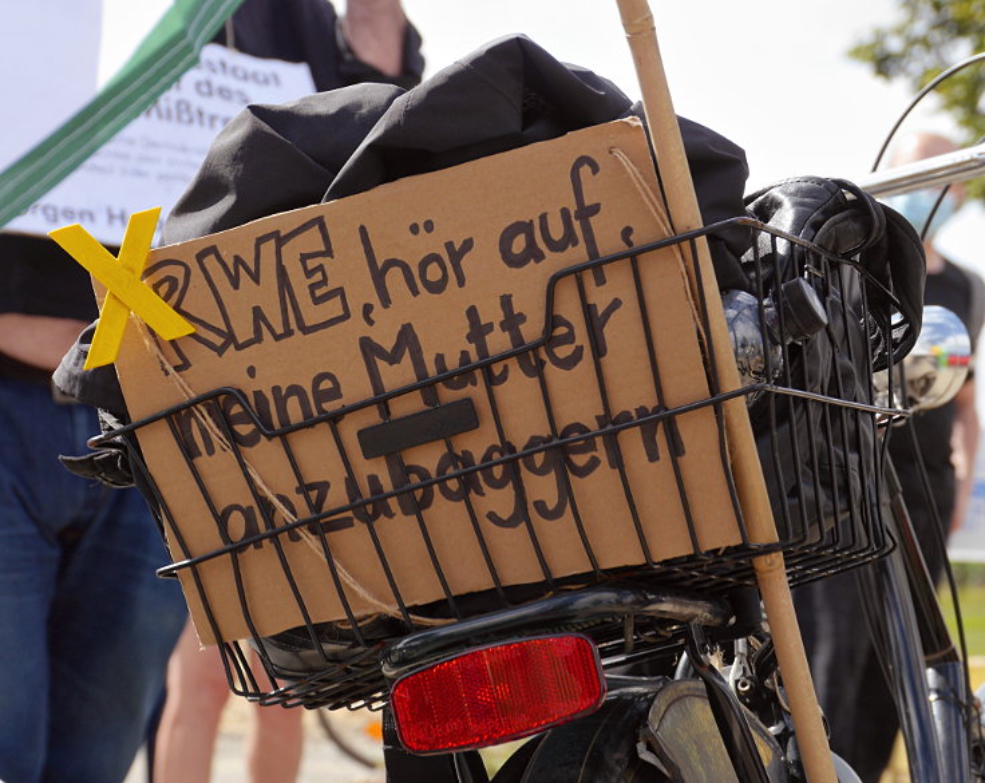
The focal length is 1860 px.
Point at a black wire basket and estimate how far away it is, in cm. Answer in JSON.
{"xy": [780, 395], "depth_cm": 100.0}
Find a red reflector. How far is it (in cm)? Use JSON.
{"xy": [497, 693], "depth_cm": 92.8}
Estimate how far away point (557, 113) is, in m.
1.015
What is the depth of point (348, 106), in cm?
103.7
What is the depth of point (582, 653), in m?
0.932
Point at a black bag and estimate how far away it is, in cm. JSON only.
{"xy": [834, 351], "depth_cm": 102.2}
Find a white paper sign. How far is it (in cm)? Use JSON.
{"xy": [163, 143], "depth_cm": 170.9}
